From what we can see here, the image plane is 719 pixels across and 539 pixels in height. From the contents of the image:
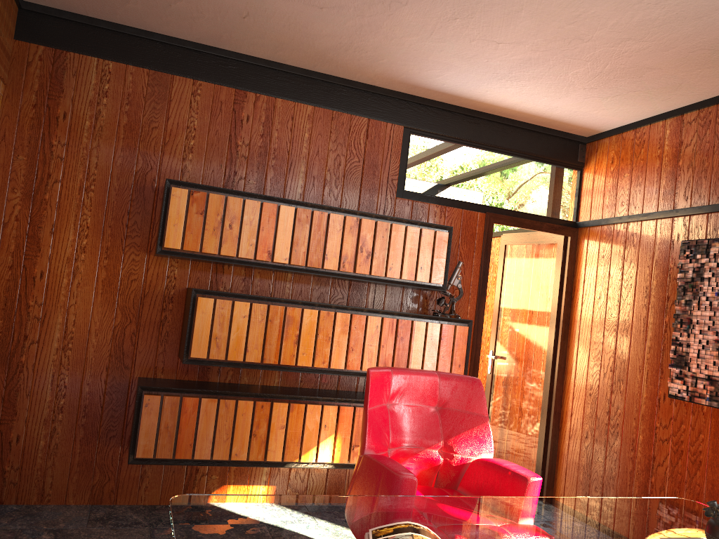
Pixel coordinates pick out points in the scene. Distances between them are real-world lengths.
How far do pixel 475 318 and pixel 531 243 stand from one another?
951 millimetres

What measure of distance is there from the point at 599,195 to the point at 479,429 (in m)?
2.23

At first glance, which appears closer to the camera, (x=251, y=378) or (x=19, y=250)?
(x=19, y=250)

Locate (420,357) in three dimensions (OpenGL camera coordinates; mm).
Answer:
(352, -511, -3613)

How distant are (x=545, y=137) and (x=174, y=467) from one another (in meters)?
3.18

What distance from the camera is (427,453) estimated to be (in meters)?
2.74

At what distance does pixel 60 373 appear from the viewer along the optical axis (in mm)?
3267

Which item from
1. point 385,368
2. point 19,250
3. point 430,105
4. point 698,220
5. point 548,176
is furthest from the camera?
point 548,176

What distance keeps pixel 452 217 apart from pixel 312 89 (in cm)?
120

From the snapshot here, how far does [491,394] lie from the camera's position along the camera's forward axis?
4.87 metres

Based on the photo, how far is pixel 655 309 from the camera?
3.65m

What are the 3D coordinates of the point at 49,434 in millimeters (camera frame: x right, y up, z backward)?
(-1616, -862, -3246)

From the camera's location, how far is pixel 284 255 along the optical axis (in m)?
3.35

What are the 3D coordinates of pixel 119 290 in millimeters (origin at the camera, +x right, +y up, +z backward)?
(-1302, -112, -3371)

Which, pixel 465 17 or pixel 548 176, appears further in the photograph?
pixel 548 176

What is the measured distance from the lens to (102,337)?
3338 millimetres

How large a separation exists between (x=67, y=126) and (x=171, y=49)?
71 centimetres

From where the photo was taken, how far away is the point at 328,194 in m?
3.77

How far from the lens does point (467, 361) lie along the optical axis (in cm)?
374

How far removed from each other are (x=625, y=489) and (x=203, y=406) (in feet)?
8.19

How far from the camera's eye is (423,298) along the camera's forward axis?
398 centimetres

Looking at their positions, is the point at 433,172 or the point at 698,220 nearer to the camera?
the point at 698,220

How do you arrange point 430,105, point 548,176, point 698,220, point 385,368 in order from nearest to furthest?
point 385,368 → point 698,220 → point 430,105 → point 548,176
